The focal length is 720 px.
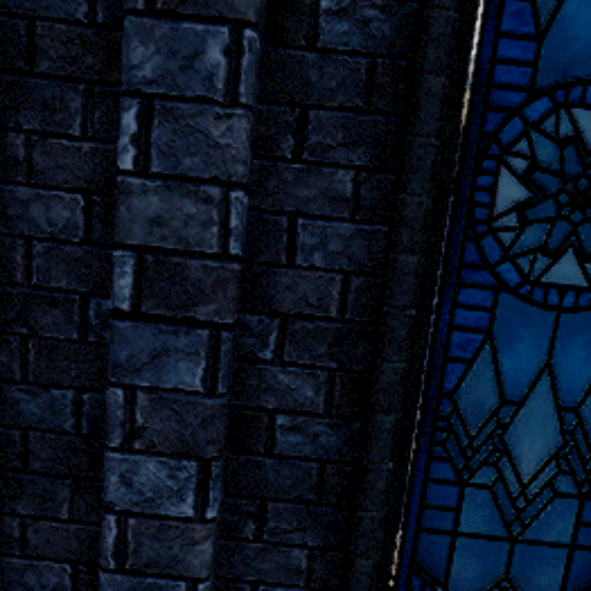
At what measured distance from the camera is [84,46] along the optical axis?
112 inches

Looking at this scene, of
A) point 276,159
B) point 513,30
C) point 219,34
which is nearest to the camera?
point 219,34

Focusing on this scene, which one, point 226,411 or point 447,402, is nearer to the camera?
point 226,411

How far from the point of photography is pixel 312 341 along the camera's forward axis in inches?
112

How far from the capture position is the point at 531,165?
306cm

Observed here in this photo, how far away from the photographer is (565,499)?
10.2ft

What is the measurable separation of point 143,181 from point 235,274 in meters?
0.43

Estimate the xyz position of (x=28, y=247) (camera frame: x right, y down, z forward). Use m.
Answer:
(-1.03, -0.16, 2.86)

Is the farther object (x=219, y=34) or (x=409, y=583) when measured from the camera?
(x=409, y=583)

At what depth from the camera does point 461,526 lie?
10.2 feet

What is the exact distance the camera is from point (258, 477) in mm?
2874

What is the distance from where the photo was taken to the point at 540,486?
3.09m

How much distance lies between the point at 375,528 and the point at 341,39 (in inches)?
71.2

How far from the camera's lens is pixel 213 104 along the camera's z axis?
8.42ft

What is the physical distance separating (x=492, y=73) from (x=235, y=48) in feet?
3.53

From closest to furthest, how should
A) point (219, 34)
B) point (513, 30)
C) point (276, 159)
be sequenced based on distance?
1. point (219, 34)
2. point (276, 159)
3. point (513, 30)

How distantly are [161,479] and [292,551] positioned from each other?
68 centimetres

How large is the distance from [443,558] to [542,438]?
69 cm

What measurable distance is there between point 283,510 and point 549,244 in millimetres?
1538

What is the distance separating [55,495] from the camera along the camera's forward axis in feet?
9.48

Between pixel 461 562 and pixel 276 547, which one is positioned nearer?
pixel 276 547

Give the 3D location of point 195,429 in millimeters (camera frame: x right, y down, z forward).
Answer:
(-370, 506, 2599)

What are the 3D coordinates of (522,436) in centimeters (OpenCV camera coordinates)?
(98, 63, 309)
